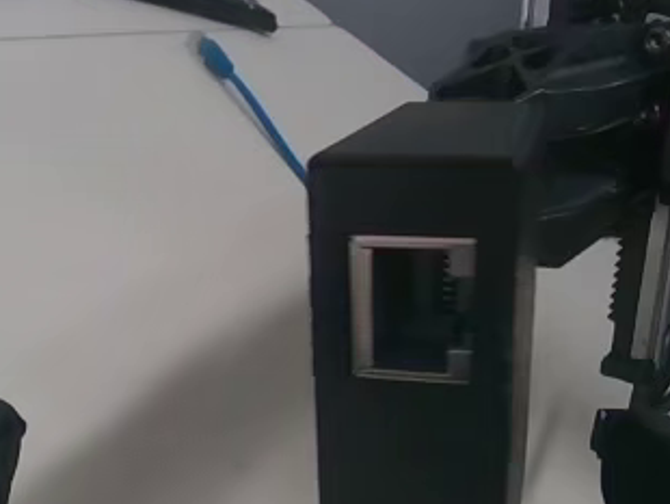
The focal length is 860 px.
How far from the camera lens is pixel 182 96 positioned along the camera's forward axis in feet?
1.489

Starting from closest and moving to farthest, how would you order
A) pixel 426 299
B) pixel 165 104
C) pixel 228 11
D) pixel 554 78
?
pixel 426 299 < pixel 554 78 < pixel 165 104 < pixel 228 11

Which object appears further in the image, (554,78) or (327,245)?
(554,78)

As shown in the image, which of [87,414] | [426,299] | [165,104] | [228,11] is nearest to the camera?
[426,299]

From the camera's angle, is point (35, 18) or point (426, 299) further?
point (35, 18)

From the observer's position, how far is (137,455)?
0.233m

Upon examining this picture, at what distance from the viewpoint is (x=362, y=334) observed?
91mm

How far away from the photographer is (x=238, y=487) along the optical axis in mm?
244

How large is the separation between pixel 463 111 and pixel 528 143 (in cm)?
2.1

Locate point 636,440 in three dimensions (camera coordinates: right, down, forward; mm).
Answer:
(33, 21, 96)

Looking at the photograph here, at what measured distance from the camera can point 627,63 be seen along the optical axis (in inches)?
6.37

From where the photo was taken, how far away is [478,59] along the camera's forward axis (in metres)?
0.166

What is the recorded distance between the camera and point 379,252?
90 millimetres

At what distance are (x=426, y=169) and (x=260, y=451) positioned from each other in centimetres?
19.0

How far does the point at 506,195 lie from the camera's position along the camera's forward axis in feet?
0.288

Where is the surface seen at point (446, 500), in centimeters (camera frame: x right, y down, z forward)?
(1.2, 2.8, 9.4)

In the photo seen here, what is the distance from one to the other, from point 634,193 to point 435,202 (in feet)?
0.315

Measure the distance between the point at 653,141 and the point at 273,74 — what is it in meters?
0.407

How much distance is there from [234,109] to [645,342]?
329mm

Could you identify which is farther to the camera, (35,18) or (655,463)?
(35,18)

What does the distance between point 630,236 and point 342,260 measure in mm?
103

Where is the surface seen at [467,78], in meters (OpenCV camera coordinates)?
(0.023, -0.030, 0.160)

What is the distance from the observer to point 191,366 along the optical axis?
0.276 meters
